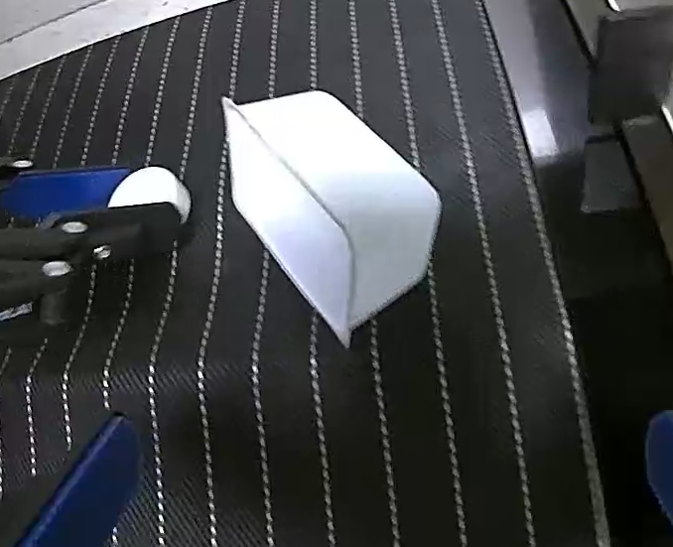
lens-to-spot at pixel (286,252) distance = 21.7 cm
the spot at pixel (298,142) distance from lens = 18.8 cm
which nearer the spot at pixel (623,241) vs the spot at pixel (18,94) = the spot at pixel (623,241)
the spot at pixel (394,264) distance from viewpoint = 18.6 cm
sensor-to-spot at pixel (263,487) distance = 19.1 cm
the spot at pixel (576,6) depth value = 23.6 cm
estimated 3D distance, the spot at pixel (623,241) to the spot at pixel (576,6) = 11.7 cm
